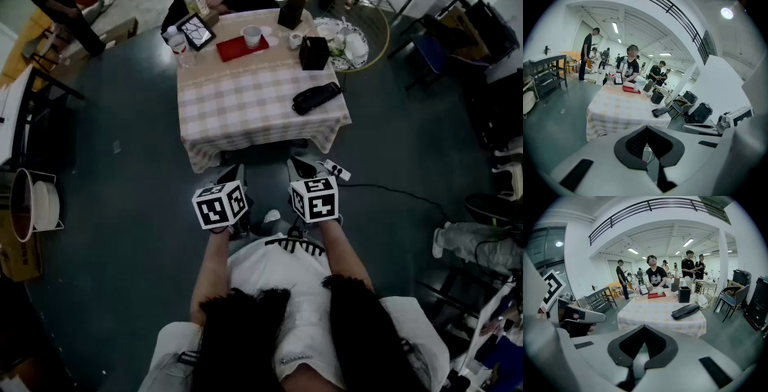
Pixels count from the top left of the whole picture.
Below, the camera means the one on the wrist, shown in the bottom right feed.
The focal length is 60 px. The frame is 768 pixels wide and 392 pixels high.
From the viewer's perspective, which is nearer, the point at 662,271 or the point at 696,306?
the point at 696,306

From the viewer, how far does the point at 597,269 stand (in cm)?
228.3

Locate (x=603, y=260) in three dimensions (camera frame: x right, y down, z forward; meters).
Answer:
(-2.381, -1.982, 2.541)

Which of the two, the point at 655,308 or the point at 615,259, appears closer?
the point at 655,308

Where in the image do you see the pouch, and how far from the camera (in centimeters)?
(687,311), 26.6 centimeters

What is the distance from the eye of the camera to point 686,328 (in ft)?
0.839

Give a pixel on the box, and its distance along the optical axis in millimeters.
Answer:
(684, 294), 389 millimeters

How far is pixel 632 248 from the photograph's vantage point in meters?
2.730

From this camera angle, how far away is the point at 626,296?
2.227 meters

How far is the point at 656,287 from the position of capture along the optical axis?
3.763 feet

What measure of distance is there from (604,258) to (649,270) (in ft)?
10.677

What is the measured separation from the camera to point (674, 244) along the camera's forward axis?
2.761 m

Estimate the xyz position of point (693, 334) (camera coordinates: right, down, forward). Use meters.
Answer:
(0.279, 0.229, 0.244)

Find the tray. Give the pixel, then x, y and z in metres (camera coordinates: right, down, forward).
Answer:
[655, 296], at (0.105, 0.010, 0.634)

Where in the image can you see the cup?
[659,290]

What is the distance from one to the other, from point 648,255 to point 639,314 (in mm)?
5474

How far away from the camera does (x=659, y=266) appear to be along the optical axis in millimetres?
1149

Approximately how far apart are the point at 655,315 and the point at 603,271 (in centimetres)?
363.0

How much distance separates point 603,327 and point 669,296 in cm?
160.9

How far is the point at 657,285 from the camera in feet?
3.978

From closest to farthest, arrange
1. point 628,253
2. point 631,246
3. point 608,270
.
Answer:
point 631,246
point 608,270
point 628,253
